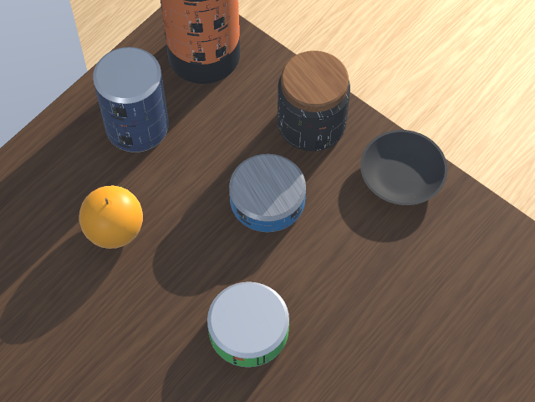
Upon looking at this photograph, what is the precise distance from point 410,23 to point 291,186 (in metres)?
1.238

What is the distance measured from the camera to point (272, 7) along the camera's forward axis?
7.770 feet

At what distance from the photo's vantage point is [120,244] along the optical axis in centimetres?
117.2

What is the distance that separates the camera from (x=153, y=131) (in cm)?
123.3

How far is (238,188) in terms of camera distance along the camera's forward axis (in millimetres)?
1198

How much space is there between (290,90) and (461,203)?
234 mm

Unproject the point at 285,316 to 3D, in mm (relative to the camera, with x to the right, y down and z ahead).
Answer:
(19, 119, 1128)

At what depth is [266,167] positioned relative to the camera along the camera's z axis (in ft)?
3.975

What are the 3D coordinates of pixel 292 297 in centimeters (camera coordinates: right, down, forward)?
(2.8, 10.4, 117.5)

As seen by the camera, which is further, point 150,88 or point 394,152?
point 394,152

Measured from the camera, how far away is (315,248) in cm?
120.3

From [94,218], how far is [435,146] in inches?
15.46

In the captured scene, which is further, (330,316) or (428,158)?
(428,158)

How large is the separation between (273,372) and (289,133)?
27.6 centimetres

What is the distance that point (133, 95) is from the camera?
1166 millimetres

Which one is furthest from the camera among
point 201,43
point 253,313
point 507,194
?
point 507,194

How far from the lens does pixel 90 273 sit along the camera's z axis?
1189mm
